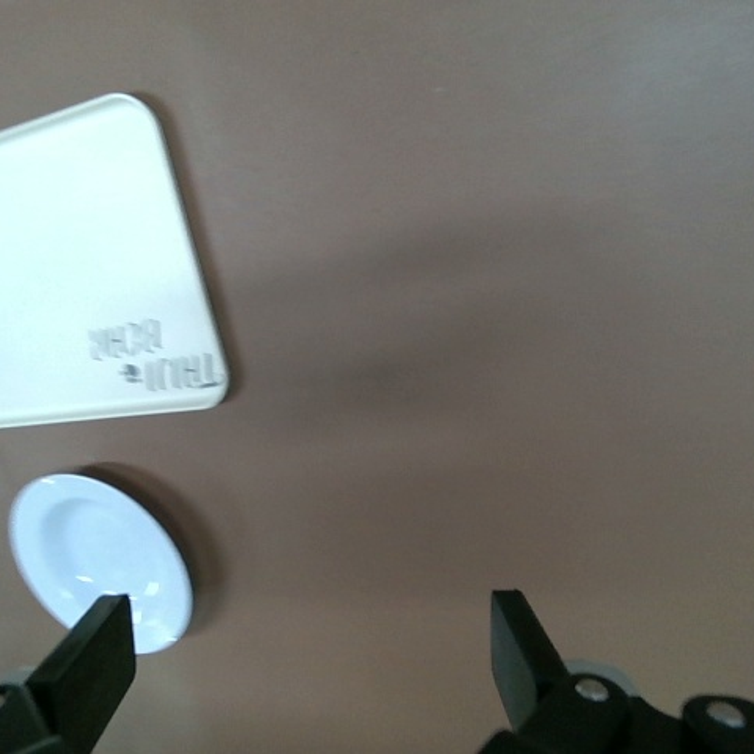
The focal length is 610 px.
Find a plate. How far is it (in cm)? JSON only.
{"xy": [98, 563], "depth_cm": 66.1}
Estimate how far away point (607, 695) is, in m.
0.10
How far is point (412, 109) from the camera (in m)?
0.41
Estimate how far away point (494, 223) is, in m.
0.42
